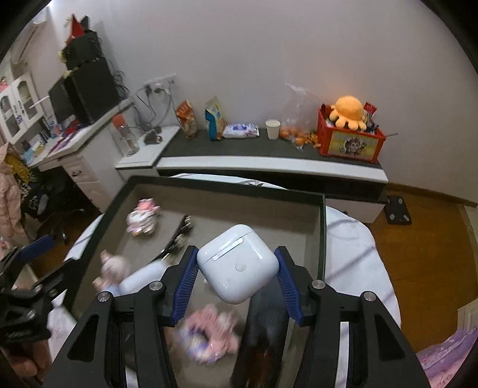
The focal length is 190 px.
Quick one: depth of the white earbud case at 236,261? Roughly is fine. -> 10 centimeters
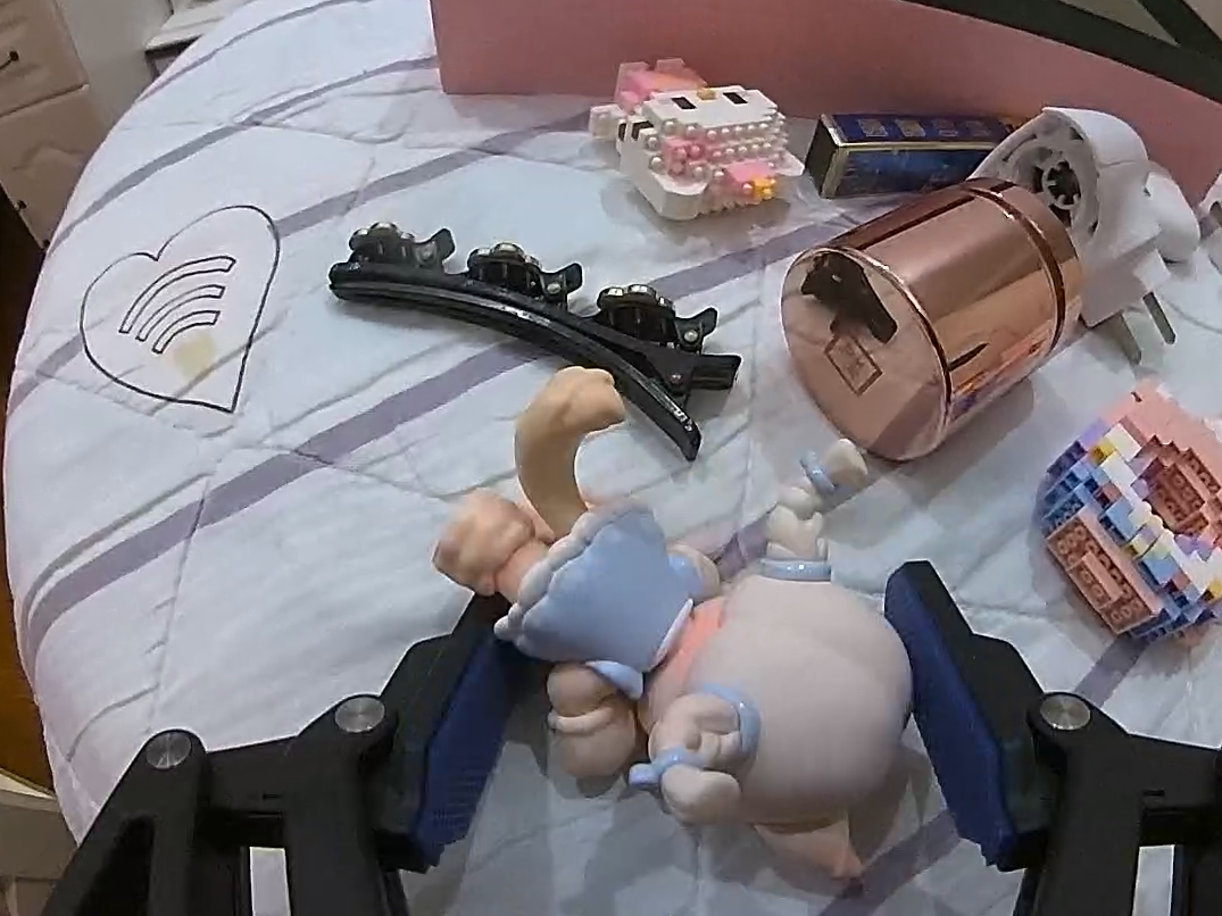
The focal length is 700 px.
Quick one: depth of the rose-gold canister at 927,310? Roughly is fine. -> 12 centimeters
